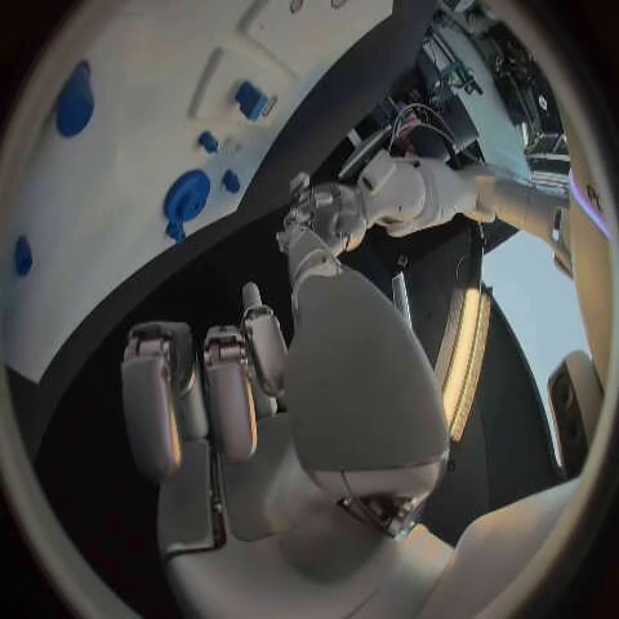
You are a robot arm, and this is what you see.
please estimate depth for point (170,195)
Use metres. 0.132 m or so.
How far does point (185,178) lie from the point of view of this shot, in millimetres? Close to 134 mm.
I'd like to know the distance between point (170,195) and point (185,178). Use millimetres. I get 20 mm.
